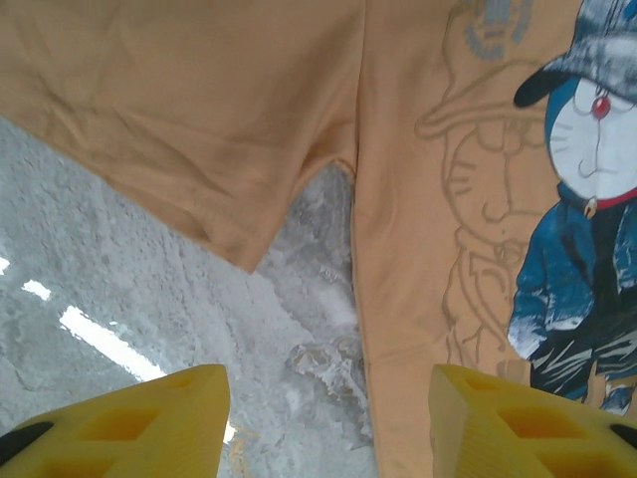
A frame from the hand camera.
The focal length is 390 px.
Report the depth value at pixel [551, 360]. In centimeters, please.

30.7 cm

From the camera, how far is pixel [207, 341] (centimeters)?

20.4 cm

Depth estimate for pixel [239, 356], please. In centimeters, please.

21.3 cm

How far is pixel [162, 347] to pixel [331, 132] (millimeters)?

137 mm

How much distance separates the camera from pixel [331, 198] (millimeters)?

202 mm

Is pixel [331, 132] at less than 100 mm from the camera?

no

